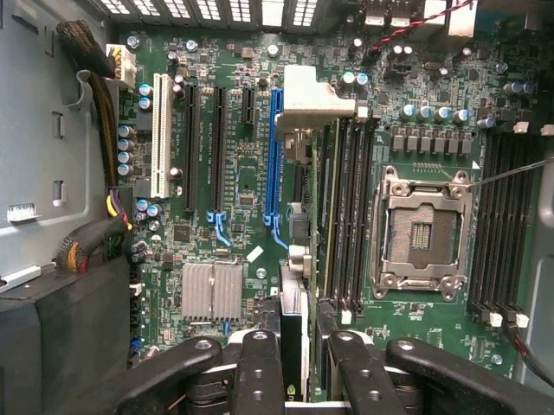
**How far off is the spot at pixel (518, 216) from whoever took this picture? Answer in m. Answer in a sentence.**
The distance from the camera to the spot at pixel (518, 216) is 0.26 m.

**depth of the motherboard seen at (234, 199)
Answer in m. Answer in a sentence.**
The camera sees the motherboard seen at (234, 199) at a depth of 0.26 m.

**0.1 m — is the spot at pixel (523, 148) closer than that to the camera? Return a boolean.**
False

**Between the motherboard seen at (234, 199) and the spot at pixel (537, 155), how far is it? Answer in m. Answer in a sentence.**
Taking depth into account, the spot at pixel (537, 155) and the motherboard seen at (234, 199) are 0.23 m apart.

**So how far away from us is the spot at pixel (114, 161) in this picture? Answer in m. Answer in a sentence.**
From where the picture was taken, the spot at pixel (114, 161) is about 0.25 m away.

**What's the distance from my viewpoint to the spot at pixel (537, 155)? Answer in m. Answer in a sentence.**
Seen from the camera, the spot at pixel (537, 155) lies at a depth of 0.26 m.

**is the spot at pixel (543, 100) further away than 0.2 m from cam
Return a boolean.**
True

